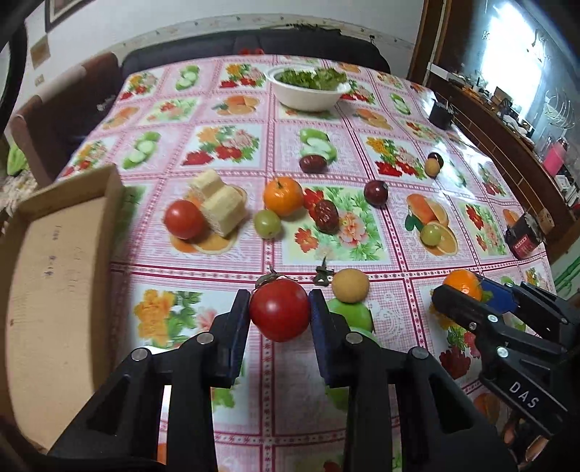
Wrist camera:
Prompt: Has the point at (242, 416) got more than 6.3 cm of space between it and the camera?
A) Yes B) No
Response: A)

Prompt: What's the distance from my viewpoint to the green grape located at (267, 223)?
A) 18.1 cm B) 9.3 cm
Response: A)

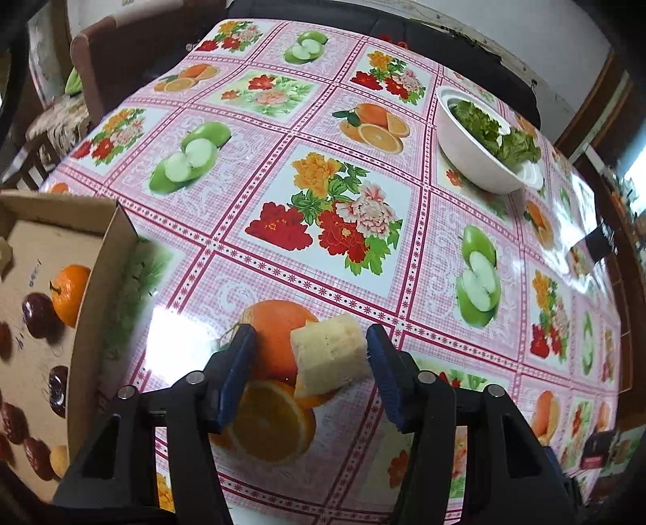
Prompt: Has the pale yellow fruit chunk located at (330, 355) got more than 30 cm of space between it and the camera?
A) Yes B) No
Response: B)

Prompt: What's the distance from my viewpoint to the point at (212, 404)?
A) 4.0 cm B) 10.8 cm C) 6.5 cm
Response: C)

